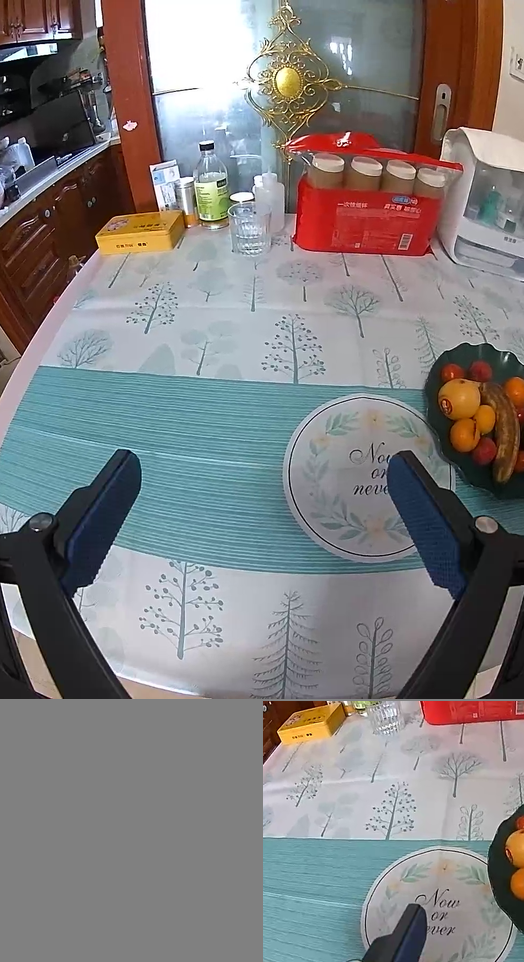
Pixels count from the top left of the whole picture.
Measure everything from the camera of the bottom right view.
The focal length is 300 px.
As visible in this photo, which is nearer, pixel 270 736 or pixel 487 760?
pixel 487 760

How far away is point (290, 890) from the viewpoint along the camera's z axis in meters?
0.46

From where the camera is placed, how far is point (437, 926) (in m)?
0.35

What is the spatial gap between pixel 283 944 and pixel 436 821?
30.6cm

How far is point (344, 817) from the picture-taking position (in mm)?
528

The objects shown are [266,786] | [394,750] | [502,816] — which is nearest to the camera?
[502,816]

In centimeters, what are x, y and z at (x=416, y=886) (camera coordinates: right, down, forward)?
(3.0, 7.3, 39.9)

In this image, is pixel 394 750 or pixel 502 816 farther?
pixel 394 750

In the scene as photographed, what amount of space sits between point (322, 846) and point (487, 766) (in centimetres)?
32.3

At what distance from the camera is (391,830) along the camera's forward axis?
475 millimetres

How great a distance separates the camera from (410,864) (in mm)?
424

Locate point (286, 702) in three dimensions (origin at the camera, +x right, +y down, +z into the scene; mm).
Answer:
(-787, -829, 1787)

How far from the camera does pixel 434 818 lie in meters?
0.46

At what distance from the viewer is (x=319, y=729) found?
28.99 inches

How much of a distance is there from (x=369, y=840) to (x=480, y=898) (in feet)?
0.67

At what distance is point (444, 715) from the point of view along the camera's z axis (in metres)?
0.61

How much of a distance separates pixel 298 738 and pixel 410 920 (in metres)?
0.78
